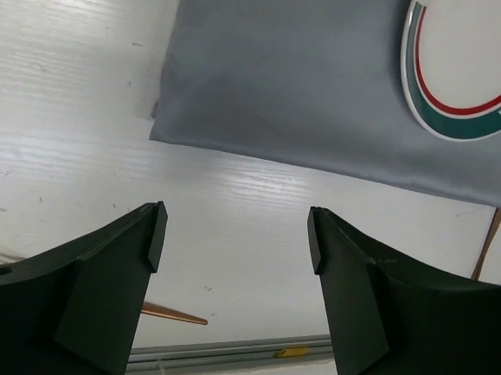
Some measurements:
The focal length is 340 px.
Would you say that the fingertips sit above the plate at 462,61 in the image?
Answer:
No.
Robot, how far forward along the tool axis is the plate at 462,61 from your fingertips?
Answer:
Still 0.183 m.
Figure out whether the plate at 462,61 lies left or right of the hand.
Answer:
right
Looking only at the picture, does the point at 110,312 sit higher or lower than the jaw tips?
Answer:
The point at 110,312 is lower in the picture.
